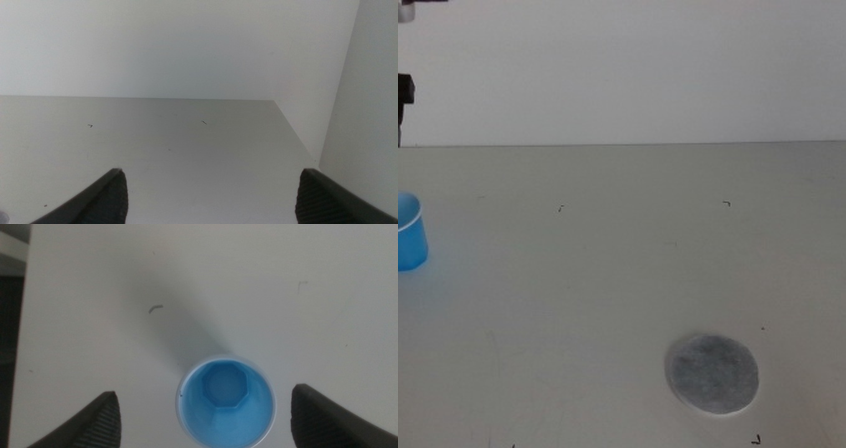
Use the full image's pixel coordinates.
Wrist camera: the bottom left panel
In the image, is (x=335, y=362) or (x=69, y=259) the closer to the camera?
(x=335, y=362)

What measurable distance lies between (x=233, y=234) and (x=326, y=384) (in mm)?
173

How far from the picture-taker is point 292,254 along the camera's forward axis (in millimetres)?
279

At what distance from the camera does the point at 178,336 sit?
0.931 feet

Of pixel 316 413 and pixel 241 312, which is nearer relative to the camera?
pixel 316 413

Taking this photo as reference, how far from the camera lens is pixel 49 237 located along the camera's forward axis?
11.87 inches

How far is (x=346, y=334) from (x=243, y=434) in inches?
5.67

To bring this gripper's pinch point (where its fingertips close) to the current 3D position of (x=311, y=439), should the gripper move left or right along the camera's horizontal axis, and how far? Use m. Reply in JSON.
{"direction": "right", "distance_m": 0.035}

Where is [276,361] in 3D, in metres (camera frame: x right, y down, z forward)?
(0.072, 0.023, 0.274)

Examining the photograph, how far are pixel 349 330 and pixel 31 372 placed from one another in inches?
12.72

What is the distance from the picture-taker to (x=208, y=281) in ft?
0.931

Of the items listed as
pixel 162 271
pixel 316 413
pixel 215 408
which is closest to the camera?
pixel 316 413

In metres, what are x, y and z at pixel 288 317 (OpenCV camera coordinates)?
(0.084, -0.020, 0.276)

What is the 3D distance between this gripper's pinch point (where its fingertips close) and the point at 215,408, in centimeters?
15.1

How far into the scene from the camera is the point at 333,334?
27.2 centimetres

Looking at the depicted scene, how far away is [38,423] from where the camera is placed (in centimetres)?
29.2

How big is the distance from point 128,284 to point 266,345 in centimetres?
15.4

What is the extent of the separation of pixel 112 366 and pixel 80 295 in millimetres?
81

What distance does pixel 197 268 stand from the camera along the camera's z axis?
0.285 metres

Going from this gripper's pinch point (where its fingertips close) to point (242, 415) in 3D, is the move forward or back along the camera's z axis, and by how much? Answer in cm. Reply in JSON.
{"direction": "forward", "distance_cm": 12.9}

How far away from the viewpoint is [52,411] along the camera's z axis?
0.955 feet

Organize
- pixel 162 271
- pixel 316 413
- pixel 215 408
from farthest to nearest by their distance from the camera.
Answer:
pixel 162 271 > pixel 215 408 > pixel 316 413

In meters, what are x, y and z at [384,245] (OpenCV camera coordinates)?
(0.177, -0.089, 0.273)

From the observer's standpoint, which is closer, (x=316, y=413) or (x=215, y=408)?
(x=316, y=413)

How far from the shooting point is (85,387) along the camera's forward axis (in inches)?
11.40

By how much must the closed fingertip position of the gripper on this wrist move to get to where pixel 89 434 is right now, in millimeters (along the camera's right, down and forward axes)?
(-39, 2, -30)

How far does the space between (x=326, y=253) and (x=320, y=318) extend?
0.064 metres
